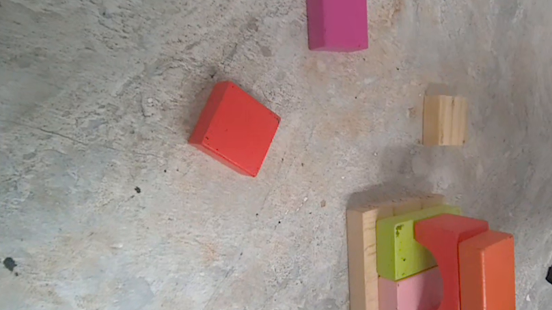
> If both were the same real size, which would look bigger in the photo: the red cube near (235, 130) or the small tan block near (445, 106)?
The red cube
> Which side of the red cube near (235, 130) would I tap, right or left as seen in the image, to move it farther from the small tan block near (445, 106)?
Right
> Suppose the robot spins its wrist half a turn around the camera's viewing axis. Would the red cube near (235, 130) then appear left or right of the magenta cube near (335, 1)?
Right
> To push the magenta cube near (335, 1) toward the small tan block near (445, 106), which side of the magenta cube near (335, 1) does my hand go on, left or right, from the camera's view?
Left
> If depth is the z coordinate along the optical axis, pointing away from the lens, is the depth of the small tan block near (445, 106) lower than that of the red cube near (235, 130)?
No
